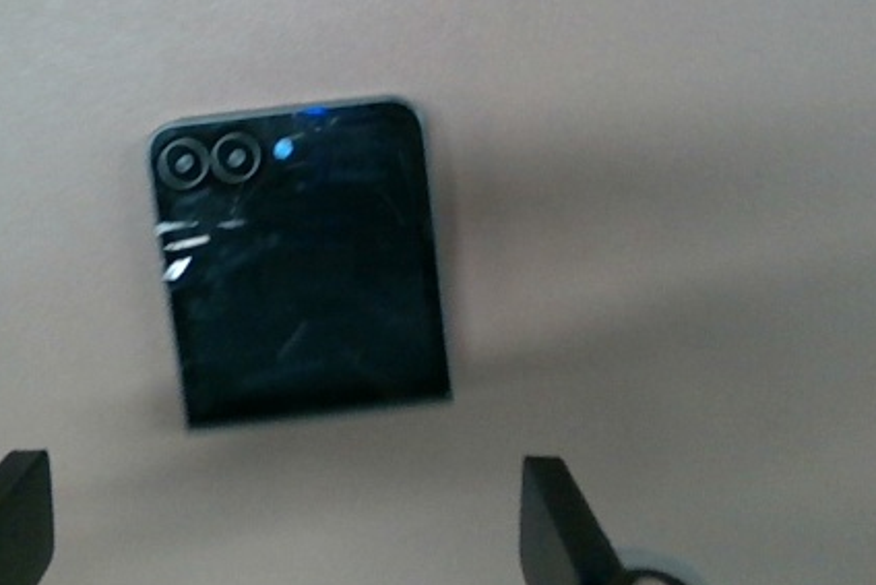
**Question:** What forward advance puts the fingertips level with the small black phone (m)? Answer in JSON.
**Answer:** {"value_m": 0.055}

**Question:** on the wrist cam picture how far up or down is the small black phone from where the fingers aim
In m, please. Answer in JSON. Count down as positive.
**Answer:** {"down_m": -0.038}

